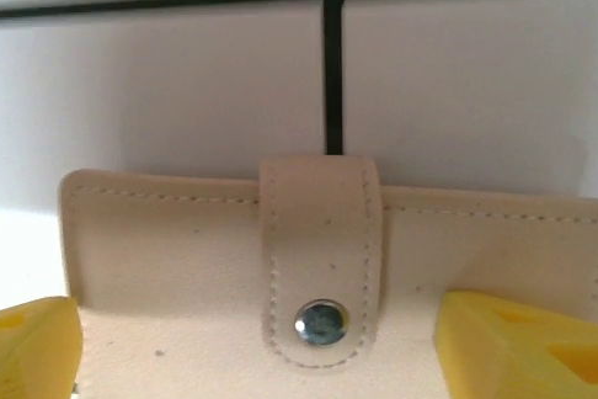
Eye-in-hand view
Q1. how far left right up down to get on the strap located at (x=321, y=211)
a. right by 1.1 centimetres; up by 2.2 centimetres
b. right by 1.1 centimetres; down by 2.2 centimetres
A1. a. right by 1.1 centimetres; up by 2.2 centimetres

